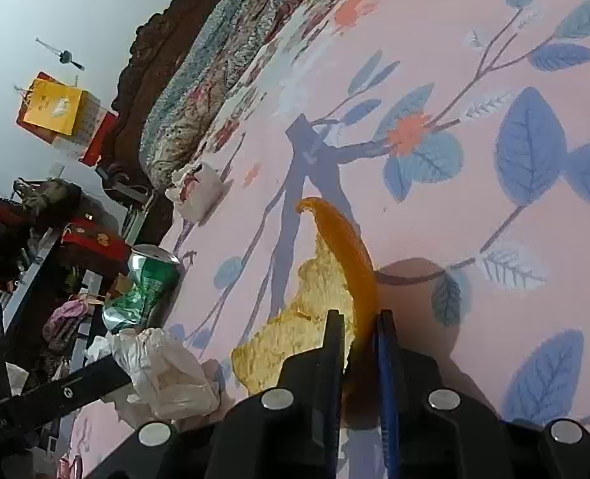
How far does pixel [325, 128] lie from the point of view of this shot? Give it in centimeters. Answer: roughly 26.8 centimeters
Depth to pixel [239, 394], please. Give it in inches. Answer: roughly 7.7 inches
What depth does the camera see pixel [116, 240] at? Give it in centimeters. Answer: roughly 225.1 centimeters
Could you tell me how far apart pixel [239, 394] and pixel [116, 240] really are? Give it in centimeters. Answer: roughly 231.7 centimeters
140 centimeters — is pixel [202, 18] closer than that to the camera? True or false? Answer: false
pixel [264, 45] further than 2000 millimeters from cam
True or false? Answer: false
